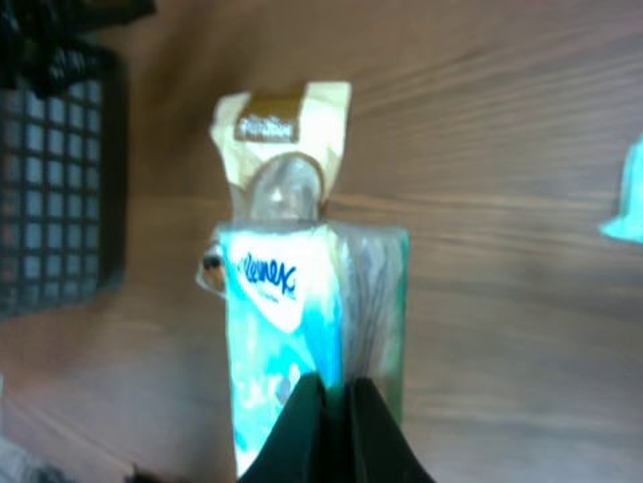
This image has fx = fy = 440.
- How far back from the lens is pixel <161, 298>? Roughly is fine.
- 57 centimeters
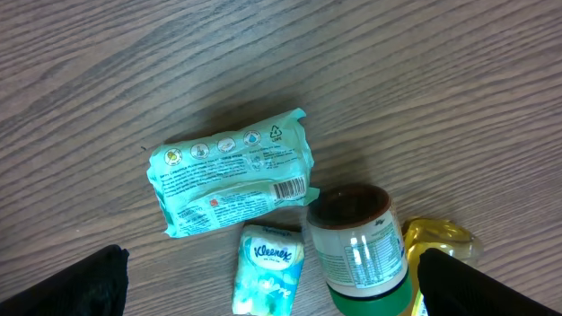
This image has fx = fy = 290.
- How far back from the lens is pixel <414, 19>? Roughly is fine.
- 22 centimeters
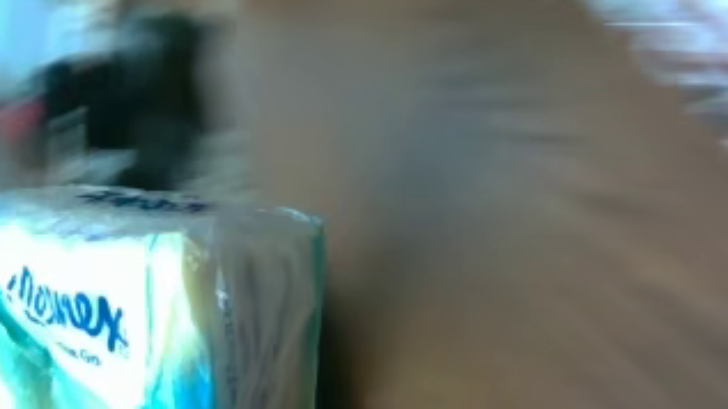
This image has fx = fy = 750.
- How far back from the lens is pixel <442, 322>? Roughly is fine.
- 36 centimeters
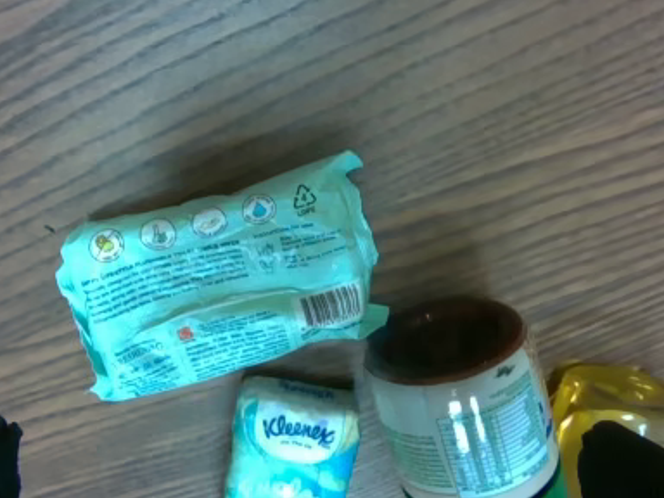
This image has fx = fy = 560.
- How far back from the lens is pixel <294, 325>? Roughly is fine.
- 22 centimeters
